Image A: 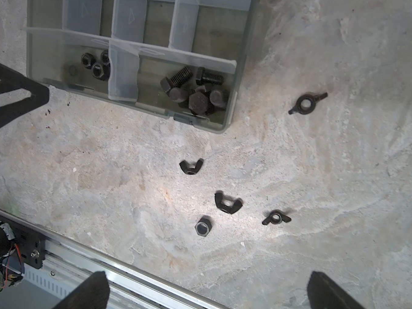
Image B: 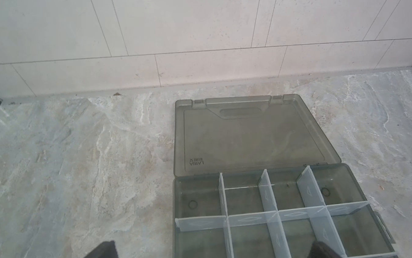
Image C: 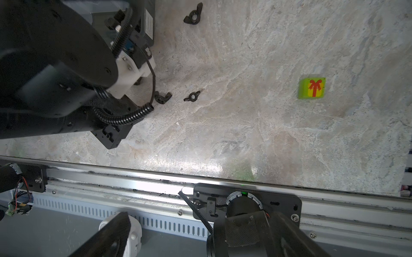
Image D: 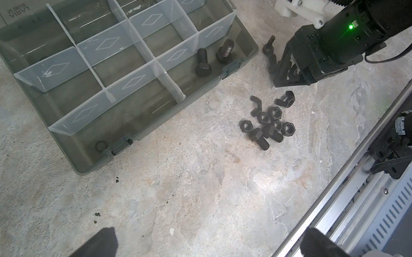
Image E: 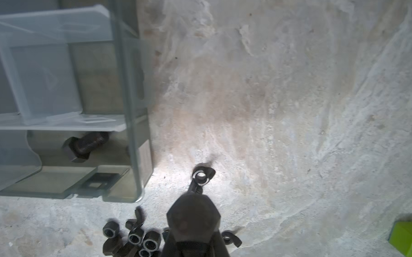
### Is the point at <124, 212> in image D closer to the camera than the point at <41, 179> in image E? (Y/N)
N

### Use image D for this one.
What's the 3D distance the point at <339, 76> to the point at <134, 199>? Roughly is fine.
42 centimeters

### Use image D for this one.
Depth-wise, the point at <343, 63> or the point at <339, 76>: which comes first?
The point at <343, 63>

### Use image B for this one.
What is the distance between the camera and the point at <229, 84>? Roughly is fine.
54 centimeters

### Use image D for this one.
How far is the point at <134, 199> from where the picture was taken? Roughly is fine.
28 centimeters

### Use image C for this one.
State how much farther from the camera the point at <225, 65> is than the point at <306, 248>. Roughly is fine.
21 centimeters

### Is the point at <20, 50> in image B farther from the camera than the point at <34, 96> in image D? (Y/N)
Y

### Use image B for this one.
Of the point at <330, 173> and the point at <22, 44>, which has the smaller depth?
The point at <330, 173>

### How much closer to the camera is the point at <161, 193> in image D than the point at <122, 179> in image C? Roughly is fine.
5 centimeters

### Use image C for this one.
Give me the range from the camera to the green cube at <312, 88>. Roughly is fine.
23 centimeters

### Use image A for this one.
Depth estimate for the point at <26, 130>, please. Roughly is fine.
40 centimeters

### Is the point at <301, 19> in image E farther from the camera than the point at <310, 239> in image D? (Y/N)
Y

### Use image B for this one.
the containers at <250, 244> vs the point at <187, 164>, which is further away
The point at <187, 164>

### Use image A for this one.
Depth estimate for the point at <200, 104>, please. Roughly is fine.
25 centimeters

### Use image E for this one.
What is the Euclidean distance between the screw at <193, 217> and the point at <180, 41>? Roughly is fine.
14 centimeters

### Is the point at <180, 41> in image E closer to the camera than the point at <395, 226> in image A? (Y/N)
Y

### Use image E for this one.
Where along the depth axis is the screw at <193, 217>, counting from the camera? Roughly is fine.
7 centimeters

